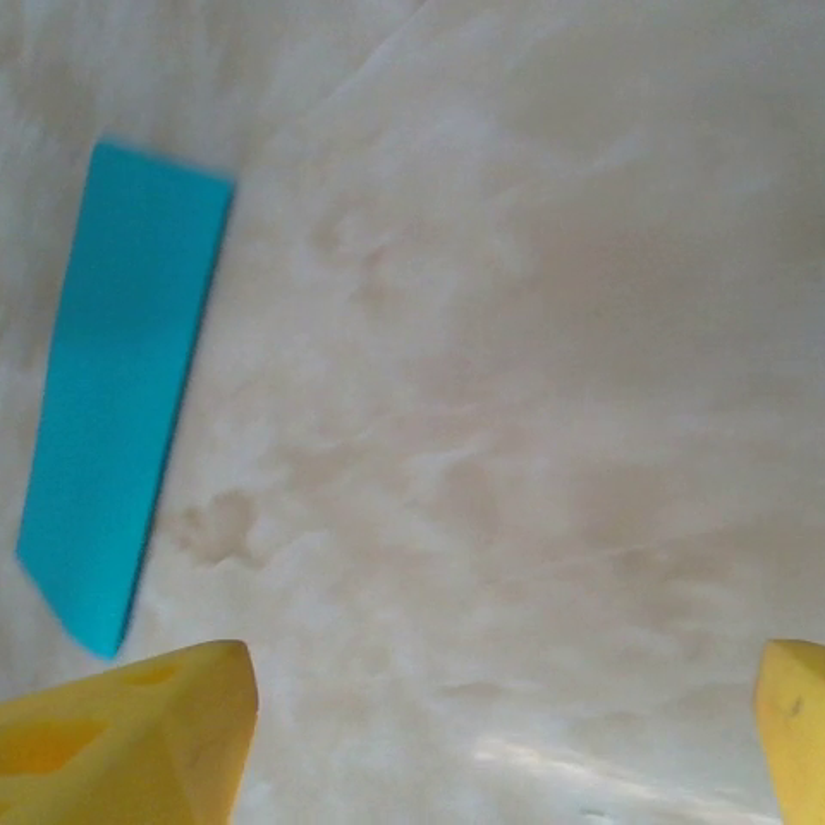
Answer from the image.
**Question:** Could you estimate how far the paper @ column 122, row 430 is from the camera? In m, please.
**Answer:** 0.271

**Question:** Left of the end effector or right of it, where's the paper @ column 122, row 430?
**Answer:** left

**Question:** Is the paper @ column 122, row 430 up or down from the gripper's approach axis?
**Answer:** down

